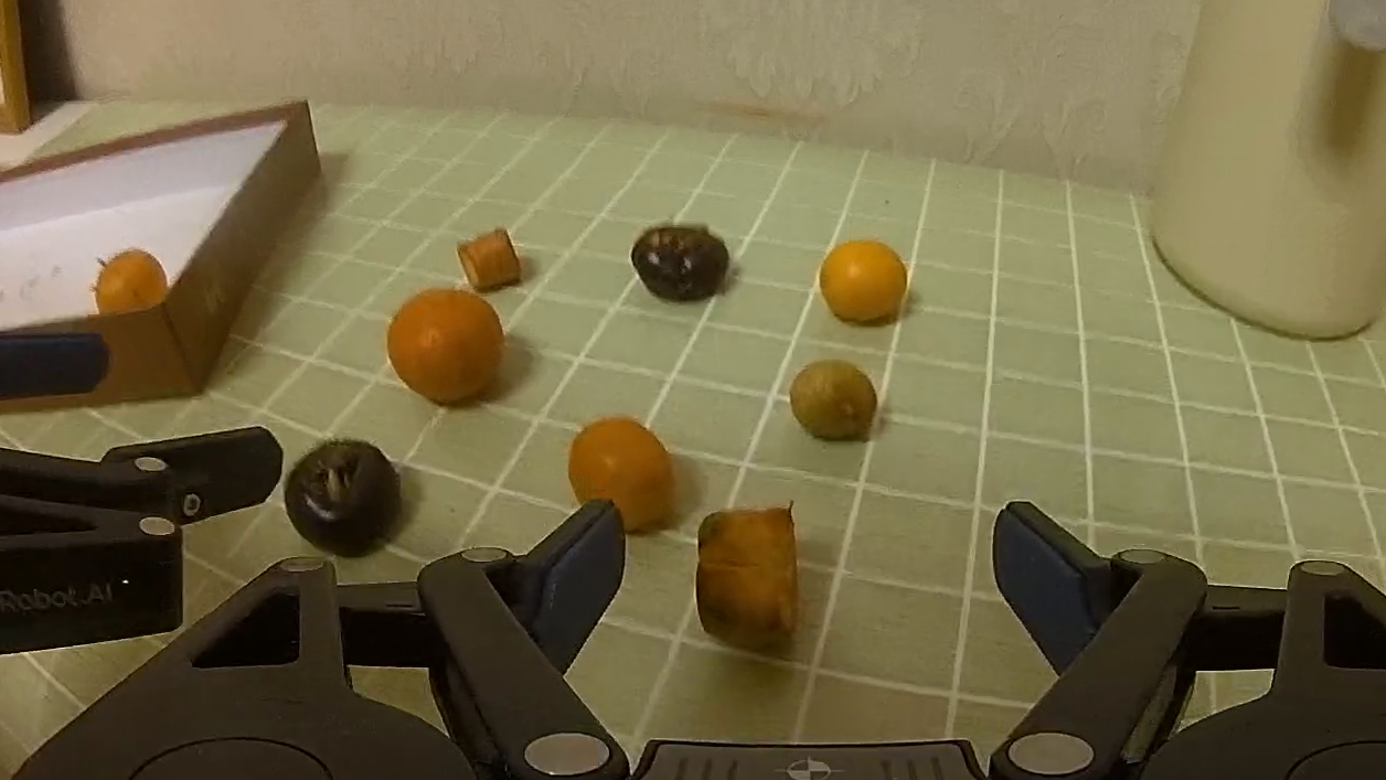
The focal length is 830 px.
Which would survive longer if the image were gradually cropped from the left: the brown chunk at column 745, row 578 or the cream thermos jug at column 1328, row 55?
The cream thermos jug.
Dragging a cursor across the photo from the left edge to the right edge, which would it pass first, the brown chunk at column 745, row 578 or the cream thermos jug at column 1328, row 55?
The brown chunk.
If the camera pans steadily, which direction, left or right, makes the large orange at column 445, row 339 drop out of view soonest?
Right.
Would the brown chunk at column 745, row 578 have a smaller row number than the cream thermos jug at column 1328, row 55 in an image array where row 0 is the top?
No.
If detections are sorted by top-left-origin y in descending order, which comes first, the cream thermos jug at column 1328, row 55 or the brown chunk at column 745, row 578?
The brown chunk.
